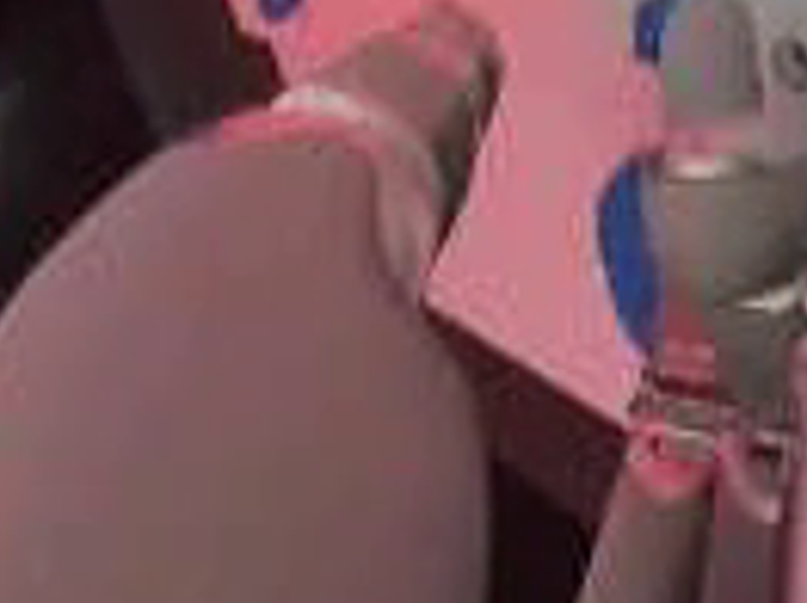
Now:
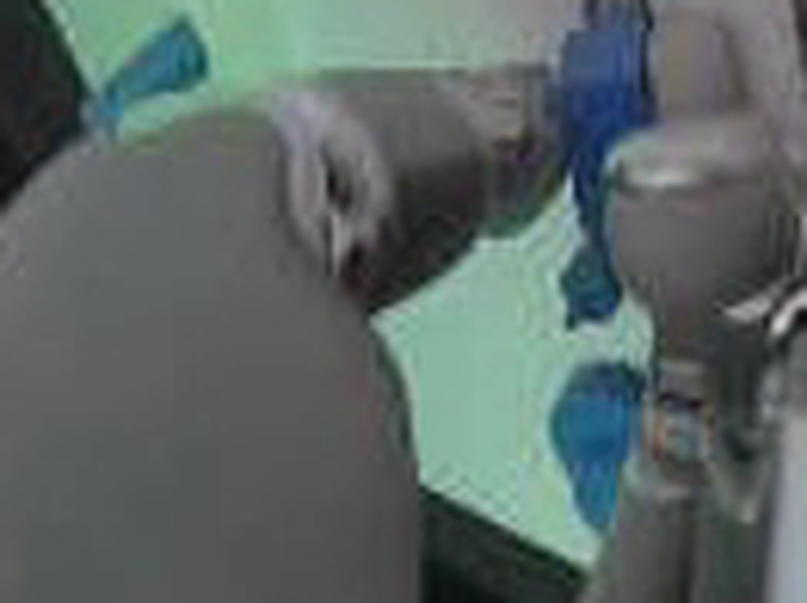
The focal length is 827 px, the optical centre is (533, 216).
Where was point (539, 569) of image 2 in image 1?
[574, 430]
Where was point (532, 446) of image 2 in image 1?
[581, 256]
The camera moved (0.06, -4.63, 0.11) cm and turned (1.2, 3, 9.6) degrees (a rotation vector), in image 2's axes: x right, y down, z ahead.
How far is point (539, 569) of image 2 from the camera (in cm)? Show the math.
Same point in image 1: (574, 430)
Lens distortion: too large to triangulate
Estimated depth ≈ 34.5 cm
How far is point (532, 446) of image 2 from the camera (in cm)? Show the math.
Same point in image 1: (581, 256)
Lens distortion: too large to triangulate
Estimated depth ≈ 27.0 cm
